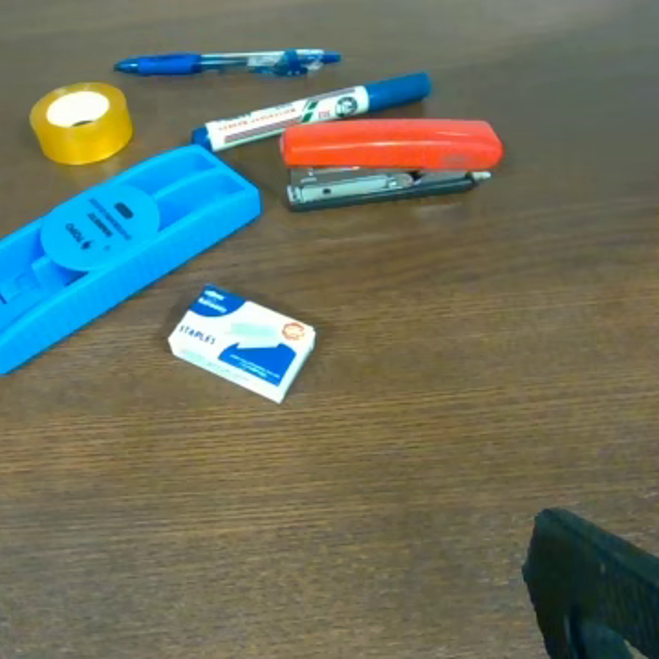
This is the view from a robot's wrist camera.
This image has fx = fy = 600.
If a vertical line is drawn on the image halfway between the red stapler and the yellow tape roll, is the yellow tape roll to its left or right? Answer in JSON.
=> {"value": "left"}
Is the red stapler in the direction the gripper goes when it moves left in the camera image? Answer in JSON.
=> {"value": "no"}
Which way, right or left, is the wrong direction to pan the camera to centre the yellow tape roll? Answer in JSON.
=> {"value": "right"}
